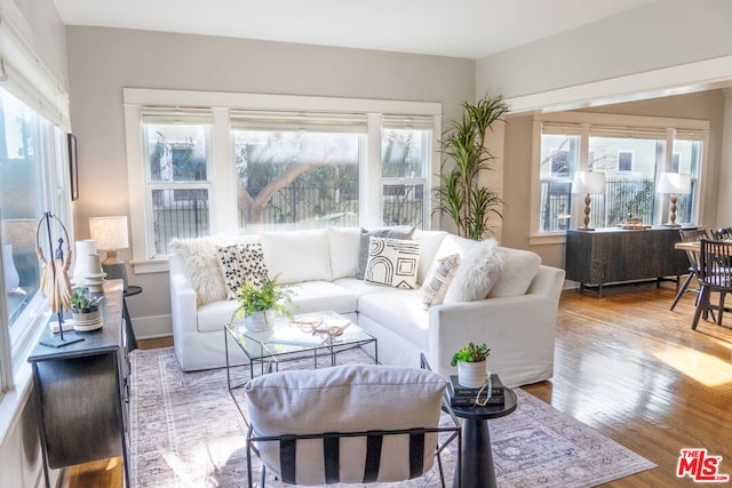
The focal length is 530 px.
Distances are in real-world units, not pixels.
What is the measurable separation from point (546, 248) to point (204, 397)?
4.53m

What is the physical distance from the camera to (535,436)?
9.36 ft

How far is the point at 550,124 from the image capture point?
6.29 m

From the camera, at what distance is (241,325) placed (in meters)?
3.42

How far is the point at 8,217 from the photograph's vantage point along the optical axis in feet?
8.07

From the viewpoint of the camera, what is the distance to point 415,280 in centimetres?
448

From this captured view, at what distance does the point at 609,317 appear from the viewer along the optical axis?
5.27 meters

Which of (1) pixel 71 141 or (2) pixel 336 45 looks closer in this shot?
(1) pixel 71 141

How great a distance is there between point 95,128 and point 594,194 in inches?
221

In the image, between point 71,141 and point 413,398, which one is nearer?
point 413,398

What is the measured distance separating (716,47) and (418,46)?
2.53m

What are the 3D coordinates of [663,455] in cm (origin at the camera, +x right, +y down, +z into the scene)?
(148, 105, 265)

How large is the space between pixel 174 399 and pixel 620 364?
314cm

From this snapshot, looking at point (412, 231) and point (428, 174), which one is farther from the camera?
point (428, 174)

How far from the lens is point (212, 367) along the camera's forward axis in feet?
12.7

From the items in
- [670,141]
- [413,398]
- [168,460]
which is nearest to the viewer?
[413,398]

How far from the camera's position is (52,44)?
11.5 feet

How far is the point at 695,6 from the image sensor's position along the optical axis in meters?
3.66

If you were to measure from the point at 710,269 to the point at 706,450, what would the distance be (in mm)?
2570

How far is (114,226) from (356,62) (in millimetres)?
2723

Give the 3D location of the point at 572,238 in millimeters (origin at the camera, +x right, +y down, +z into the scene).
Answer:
(2463, -68, 6371)

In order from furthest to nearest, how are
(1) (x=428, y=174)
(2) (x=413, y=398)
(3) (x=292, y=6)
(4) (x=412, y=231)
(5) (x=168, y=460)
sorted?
(1) (x=428, y=174)
(4) (x=412, y=231)
(3) (x=292, y=6)
(5) (x=168, y=460)
(2) (x=413, y=398)

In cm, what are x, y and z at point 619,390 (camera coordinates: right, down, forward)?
(164, 95, 346)
